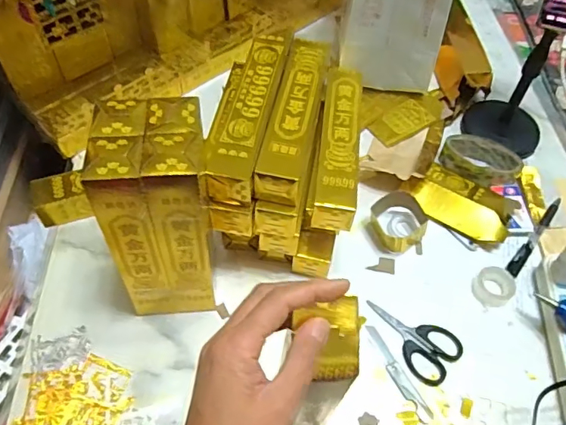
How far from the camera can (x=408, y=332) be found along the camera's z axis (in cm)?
54.5

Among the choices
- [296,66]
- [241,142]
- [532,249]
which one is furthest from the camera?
[532,249]

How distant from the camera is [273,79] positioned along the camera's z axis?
20.74 inches

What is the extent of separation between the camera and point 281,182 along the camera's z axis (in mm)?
465

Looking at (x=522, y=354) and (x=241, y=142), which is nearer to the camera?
(x=241, y=142)

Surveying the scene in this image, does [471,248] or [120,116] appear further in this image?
[471,248]

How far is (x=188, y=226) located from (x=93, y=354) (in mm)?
220

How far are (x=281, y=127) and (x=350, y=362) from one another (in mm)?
248

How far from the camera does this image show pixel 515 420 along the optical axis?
1.641 ft

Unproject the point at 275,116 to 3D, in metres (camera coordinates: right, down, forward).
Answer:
(-0.008, -0.097, 0.499)

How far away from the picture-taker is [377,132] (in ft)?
2.369

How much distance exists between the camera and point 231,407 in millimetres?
280

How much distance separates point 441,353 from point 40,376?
1.370 ft

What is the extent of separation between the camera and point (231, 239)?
0.595 metres

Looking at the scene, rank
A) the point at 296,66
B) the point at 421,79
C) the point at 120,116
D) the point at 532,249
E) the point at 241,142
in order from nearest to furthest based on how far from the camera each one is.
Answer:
the point at 120,116
the point at 241,142
the point at 296,66
the point at 532,249
the point at 421,79

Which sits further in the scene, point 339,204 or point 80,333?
point 80,333

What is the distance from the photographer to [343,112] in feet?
1.833

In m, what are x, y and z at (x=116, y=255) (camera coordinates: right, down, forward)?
(-0.151, 0.039, 0.459)

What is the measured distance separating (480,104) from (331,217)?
1.213 ft

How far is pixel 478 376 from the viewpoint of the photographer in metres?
0.523

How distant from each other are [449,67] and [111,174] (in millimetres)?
582

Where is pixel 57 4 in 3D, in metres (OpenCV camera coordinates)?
(-0.285, -0.263, 0.630)

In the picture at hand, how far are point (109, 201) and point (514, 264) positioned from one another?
1.530ft
